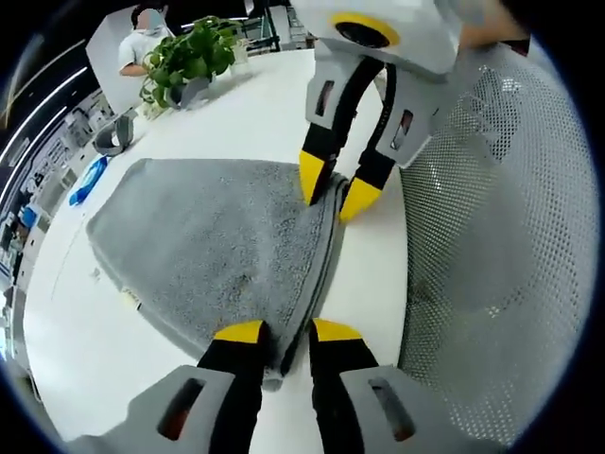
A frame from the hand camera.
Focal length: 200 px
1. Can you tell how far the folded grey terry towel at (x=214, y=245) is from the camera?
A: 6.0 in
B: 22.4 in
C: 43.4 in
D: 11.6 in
A
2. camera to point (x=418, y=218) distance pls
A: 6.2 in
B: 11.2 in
A
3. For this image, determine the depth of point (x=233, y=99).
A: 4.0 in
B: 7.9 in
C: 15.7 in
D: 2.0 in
C
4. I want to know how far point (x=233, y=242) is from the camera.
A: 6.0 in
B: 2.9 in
A
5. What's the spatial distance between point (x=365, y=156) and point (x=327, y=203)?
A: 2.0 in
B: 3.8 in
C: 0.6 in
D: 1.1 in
A
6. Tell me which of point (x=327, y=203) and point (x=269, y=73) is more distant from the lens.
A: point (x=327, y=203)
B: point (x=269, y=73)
B
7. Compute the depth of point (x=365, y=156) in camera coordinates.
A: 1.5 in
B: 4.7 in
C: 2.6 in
B
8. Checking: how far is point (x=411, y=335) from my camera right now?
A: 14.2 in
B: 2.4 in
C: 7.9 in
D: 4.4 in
D
